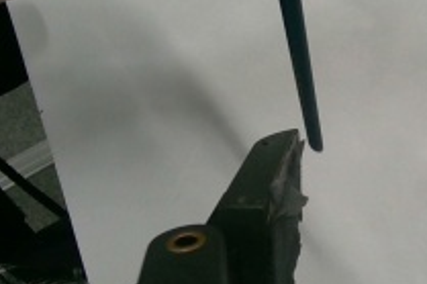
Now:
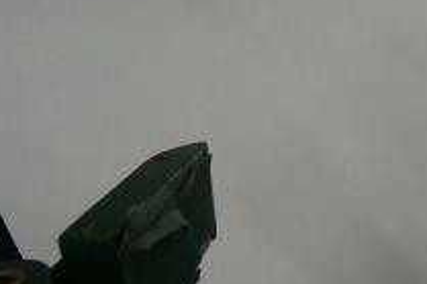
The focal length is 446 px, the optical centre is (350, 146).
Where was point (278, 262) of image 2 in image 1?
out of view
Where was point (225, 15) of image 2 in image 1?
[350, 204]
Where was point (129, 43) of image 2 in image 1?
hidden
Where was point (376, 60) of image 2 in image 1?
out of view
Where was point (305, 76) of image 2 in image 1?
out of view
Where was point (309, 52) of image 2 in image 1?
out of view
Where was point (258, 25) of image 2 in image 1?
[384, 220]
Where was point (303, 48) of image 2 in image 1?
out of view
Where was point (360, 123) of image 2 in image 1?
out of view
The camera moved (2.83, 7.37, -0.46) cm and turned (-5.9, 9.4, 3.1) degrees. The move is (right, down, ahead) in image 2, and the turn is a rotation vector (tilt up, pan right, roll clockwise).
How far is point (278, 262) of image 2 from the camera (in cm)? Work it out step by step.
In image 1: out of view, so can't triangulate
Depth ≈ 16.4 cm
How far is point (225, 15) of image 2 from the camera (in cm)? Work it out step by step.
In image 1: (350, 204)
Lens distortion: small
With the camera's turn undone = (350, 204) rotated by (5.9, -9.4, -3.1) degrees = (278, 160)
Shift in y = 160 − 15 = 145 px
Pixels from centre = 160 − 146 = 14 px
Depth = (focal length × move down − pixels from centre × move ahead) ÷ shift = (446 × 7.37 − 14 × (-0.46)) ÷ 145 = (3287.02 − (-6.44)) ÷ 145 = 3293.46 ÷ 145 = 22.7 cm
